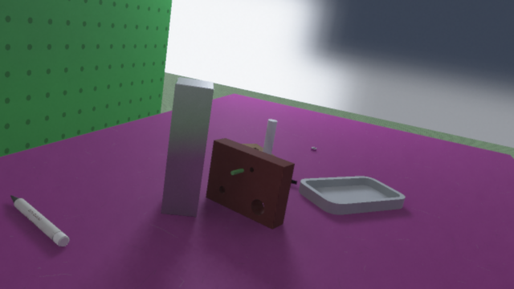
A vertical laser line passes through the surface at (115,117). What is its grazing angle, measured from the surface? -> 0 deg.
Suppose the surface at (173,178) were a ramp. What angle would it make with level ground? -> 90 deg.
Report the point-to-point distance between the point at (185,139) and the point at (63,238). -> 15.2 centimeters.
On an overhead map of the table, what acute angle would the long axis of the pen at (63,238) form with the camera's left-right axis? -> 41 deg.
